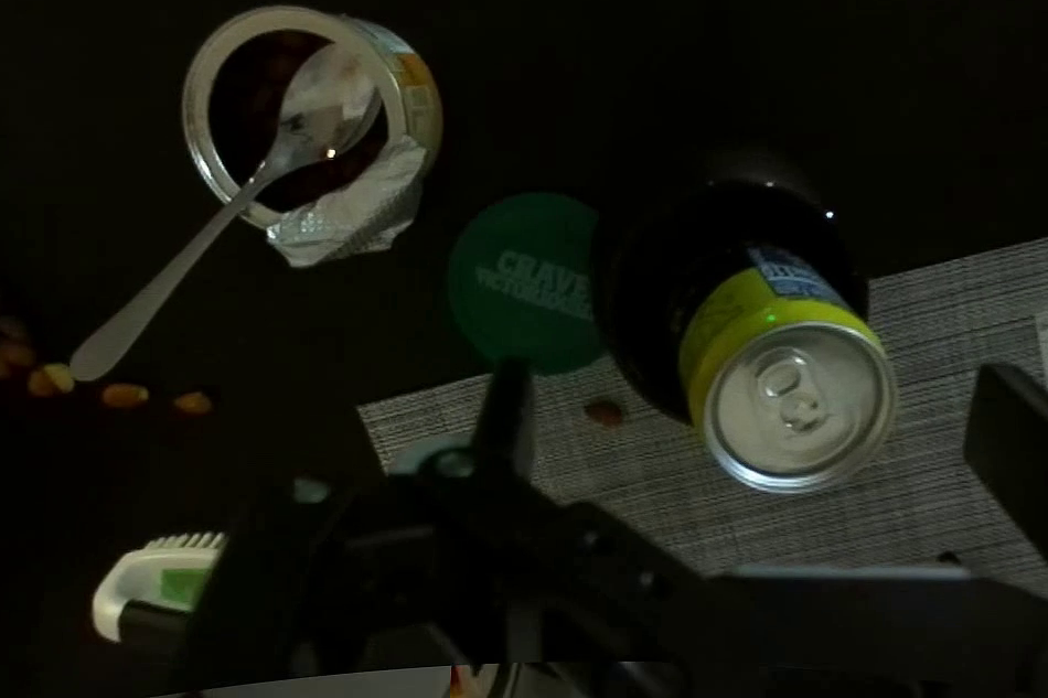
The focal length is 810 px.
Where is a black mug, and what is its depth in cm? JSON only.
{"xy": [645, 286], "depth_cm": 27.7}
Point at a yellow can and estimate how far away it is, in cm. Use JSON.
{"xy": [799, 406], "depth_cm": 23.0}
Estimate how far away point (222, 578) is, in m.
0.091
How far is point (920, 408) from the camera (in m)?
0.393
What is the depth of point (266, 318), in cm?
40.0
